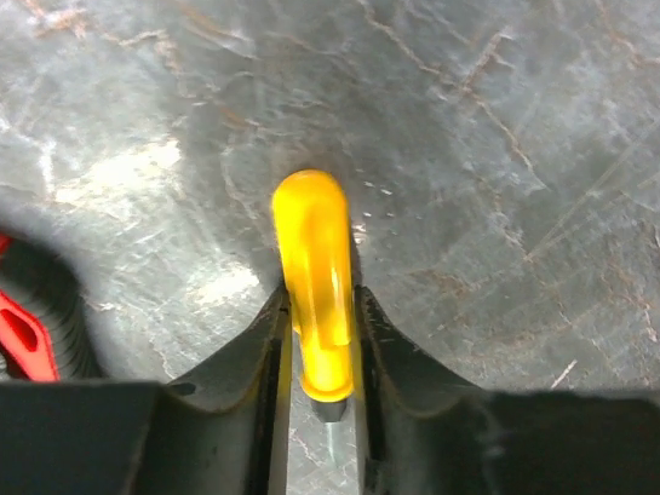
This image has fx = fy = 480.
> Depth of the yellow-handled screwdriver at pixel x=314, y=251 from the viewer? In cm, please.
Around 12.9 cm.
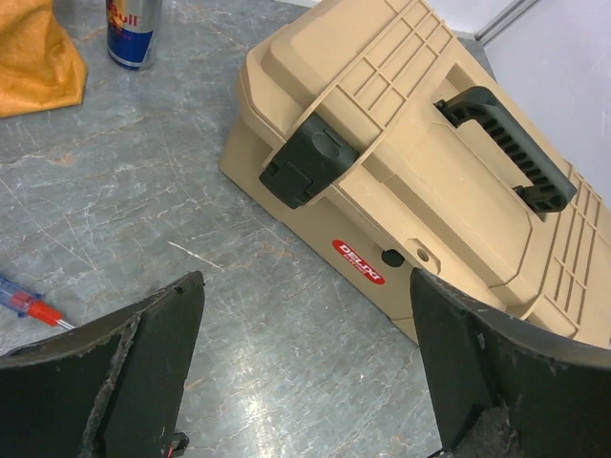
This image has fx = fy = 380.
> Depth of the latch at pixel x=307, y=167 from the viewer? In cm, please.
Around 31.4 cm.
